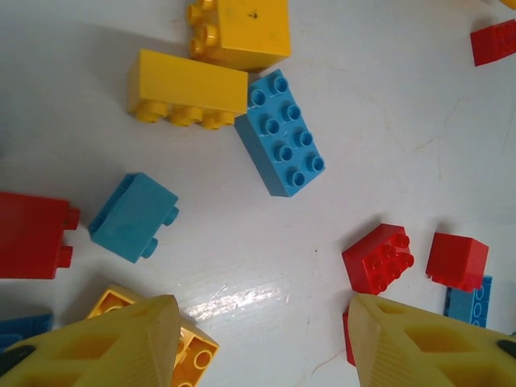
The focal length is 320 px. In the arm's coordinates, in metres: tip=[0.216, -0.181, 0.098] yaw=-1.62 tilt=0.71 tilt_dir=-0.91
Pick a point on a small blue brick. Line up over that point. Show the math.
Small blue brick: pixel (275, 135)
Going straight down, the gripper lands at: (176, 259)
Gap right in the picture ~ 0.045 m
Gap up in the picture ~ 0.064 m
Picture right, in the arm's axes = (cos(yaw), sin(yaw)) = (cos(-1.62), sin(-1.62)) = (-0.049, -0.999)
Picture up, in the arm's axes = (-sin(yaw), cos(yaw)) = (0.999, -0.049)
Move = gap right * picture right + gap up * picture up = 0.045 * (-0.049, -0.999) + 0.064 * (0.999, -0.049) = (0.062, -0.048) m
Goal = tip + move = (0.216, -0.181) + (0.062, -0.048) = (0.278, -0.229) m
Distance to move = sqrt(0.062**2 + (-0.048)**2) = 0.078 m
Already lined up (within 0.02 m)? 0.078 >= 0.02, so no
